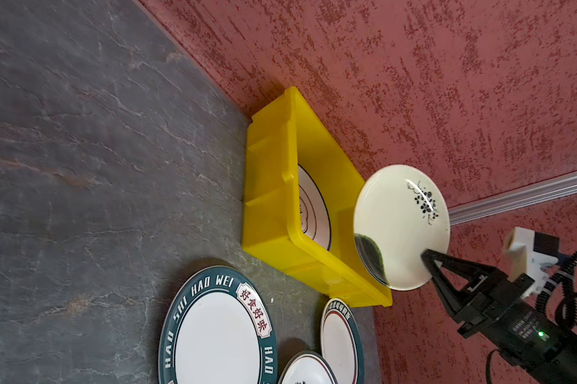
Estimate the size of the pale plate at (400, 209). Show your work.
Physical size ≈ 15.3 cm
Edges: (401, 165), (401, 290)
Apparent size = 290 - 165 = 125 px
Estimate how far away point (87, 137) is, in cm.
28.3
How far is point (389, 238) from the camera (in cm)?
40.8
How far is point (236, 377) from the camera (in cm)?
34.9
